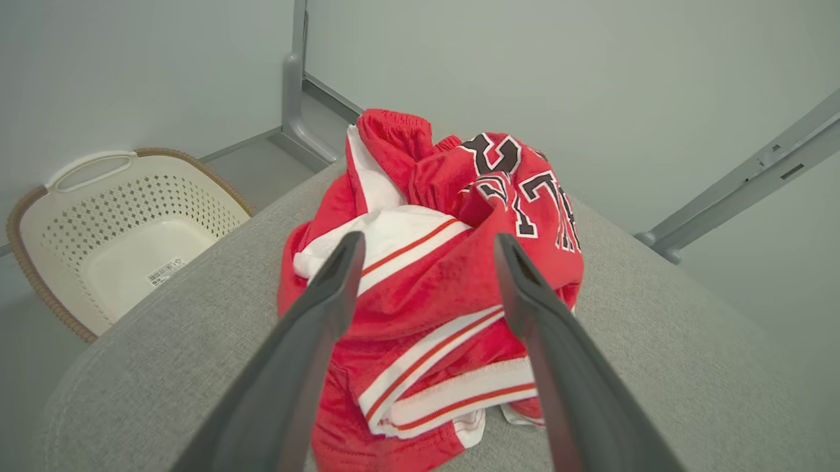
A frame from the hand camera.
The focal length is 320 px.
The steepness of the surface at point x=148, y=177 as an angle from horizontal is 89°.
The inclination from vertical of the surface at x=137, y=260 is 72°.
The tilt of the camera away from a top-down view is 41°.
